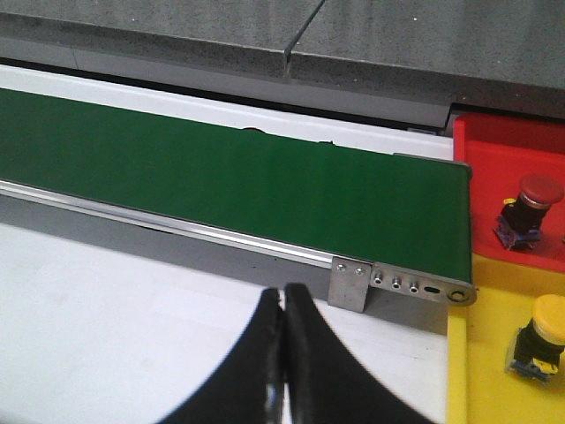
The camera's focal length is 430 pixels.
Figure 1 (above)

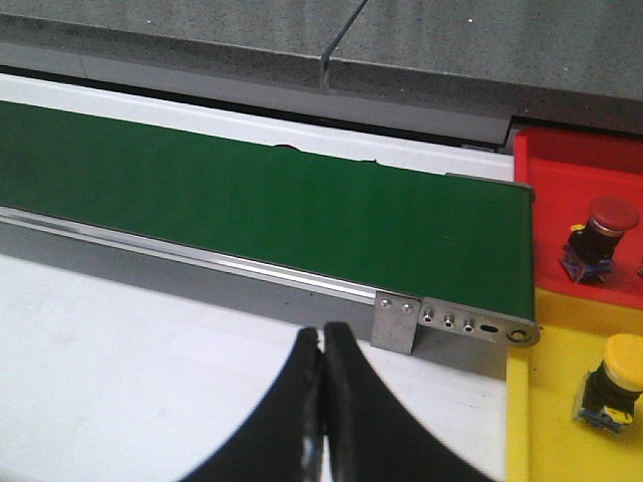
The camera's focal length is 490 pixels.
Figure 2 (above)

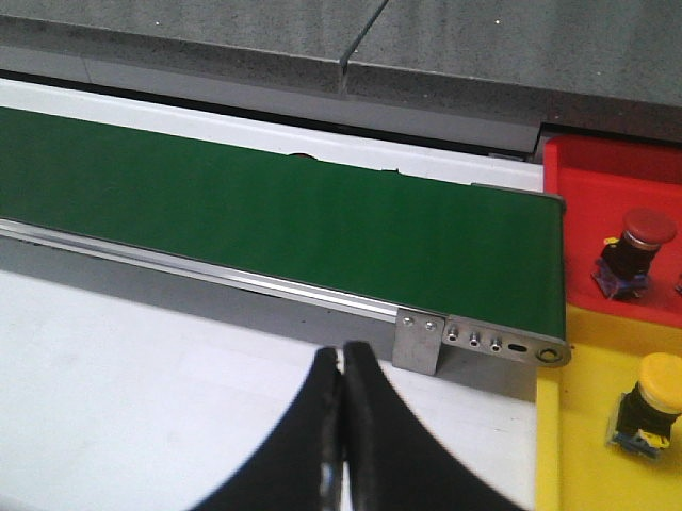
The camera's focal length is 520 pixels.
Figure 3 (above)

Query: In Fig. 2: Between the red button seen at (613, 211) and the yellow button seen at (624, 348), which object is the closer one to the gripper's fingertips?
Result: The yellow button
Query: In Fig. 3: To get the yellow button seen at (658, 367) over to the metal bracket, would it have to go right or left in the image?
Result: Left
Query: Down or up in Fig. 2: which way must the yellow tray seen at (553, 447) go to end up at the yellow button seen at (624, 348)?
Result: Up
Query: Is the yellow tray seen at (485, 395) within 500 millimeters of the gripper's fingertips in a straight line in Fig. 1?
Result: Yes
